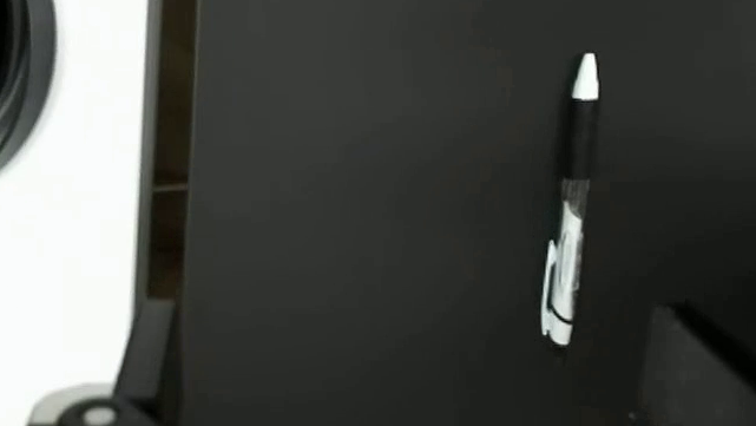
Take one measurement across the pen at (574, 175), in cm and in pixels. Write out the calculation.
True span ≈ 13.0 cm
Endpoints: (553, 341), (591, 54)
Span in pixels = √((591 − 553)² + (341 − 54)²) = 290 px
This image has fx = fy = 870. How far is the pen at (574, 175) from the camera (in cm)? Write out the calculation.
Distance = focal length × true span / span in pixels = 870 × 13.0 / 290 = 39.0 cm
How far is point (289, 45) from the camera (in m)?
0.401
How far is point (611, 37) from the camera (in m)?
0.364
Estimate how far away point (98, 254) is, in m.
0.482
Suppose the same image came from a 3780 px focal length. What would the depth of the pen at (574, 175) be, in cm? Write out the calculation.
Distance = focal length × true span / span in pixels = 3780 × 13.0 / 290 = 169.4 cm
